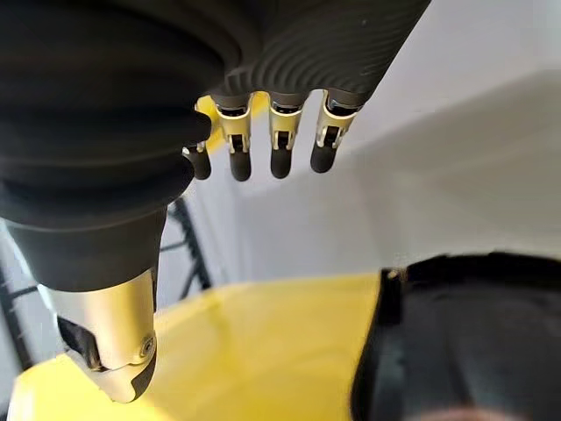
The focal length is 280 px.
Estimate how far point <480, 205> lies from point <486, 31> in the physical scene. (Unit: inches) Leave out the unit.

11.2

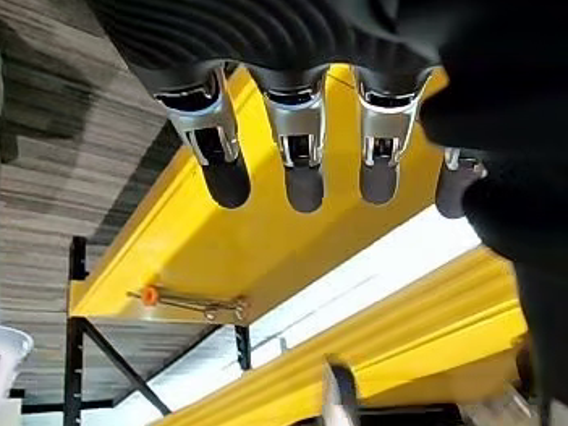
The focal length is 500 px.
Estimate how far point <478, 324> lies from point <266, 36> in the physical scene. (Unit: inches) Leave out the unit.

8.8

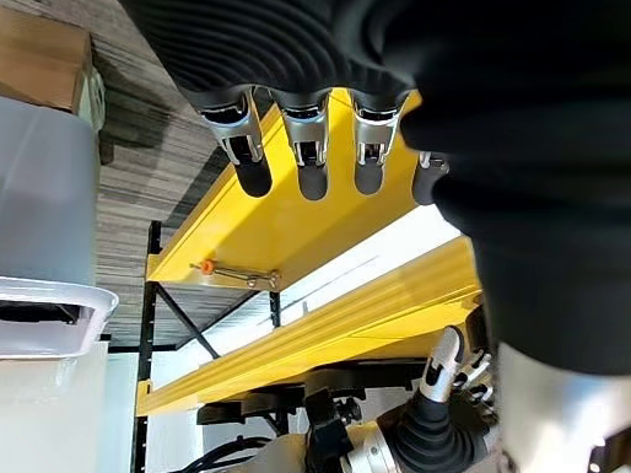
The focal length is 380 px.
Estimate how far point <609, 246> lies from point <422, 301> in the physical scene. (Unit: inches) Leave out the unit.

9.3

